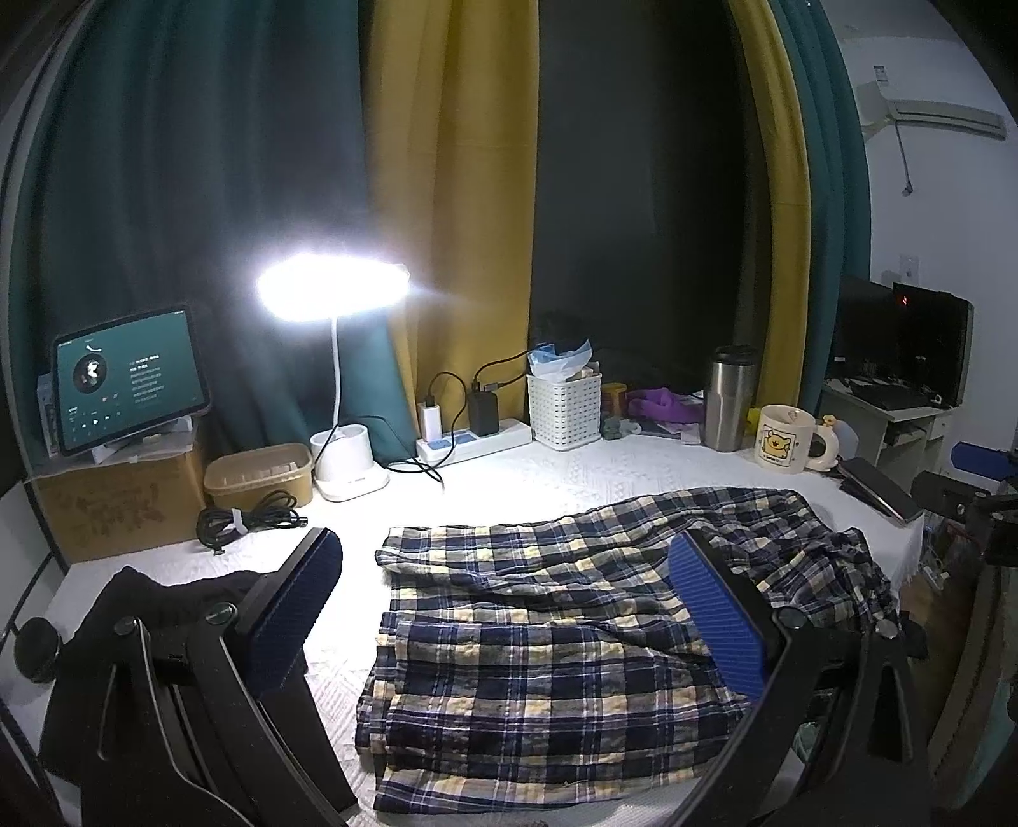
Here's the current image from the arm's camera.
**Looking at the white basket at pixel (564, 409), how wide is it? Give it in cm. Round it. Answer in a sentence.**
The span of the white basket at pixel (564, 409) from edge to edge is 12 cm.

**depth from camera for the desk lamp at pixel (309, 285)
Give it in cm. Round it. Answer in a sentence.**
From where the picture was taken, the desk lamp at pixel (309, 285) is about 36 cm away.

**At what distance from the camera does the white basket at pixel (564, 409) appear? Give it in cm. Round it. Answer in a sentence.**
The estimated depth of the white basket at pixel (564, 409) from the camera is 61 cm.

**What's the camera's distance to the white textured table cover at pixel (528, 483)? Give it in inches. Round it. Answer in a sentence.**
The white textured table cover at pixel (528, 483) appears at a camera distance of 21 in.

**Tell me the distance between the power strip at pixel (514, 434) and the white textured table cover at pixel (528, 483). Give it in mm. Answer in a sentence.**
Going straight from the power strip at pixel (514, 434) to the white textured table cover at pixel (528, 483) covers 134 mm.

